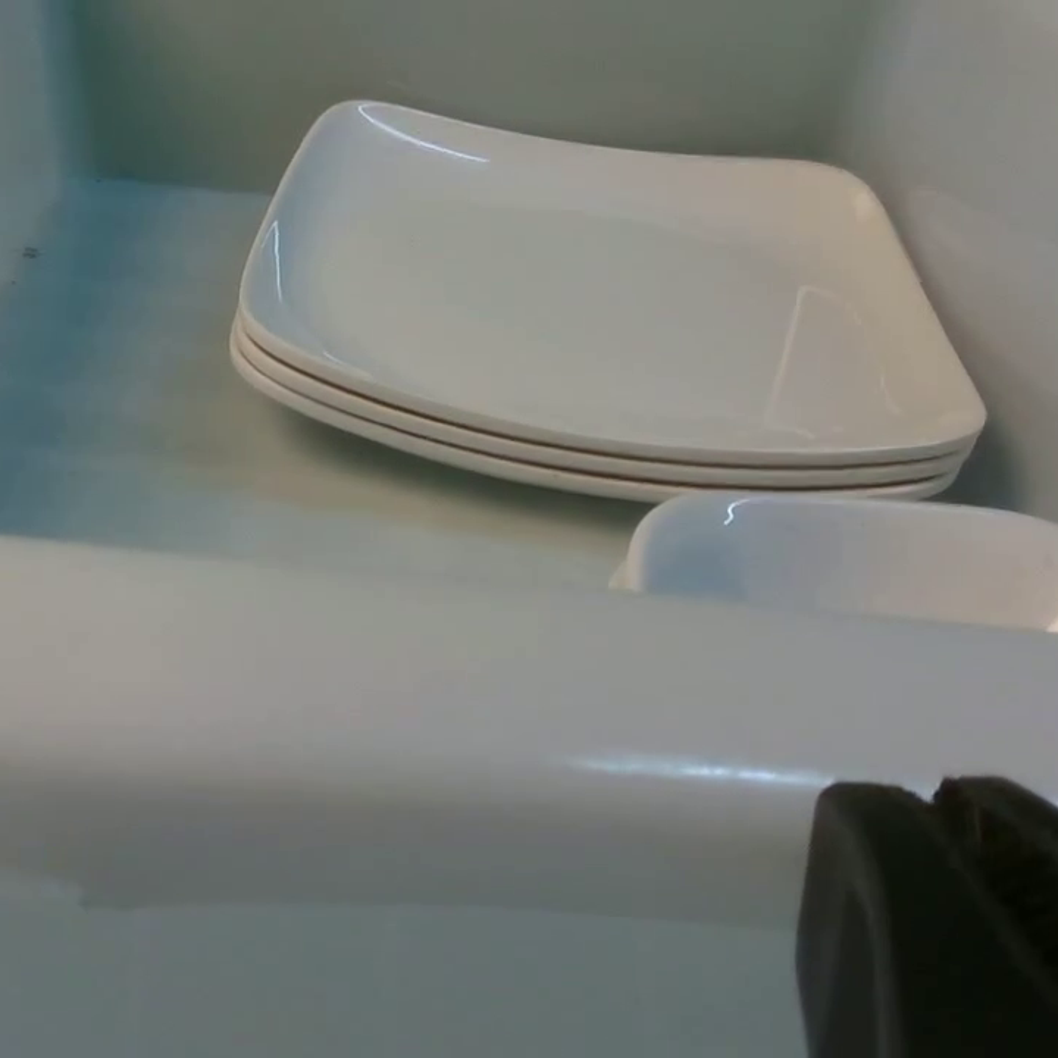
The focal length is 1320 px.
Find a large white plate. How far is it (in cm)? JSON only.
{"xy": [654, 306], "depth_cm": 48.7}
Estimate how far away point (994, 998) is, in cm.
8.5
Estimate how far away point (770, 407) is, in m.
0.434
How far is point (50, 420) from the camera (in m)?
0.421
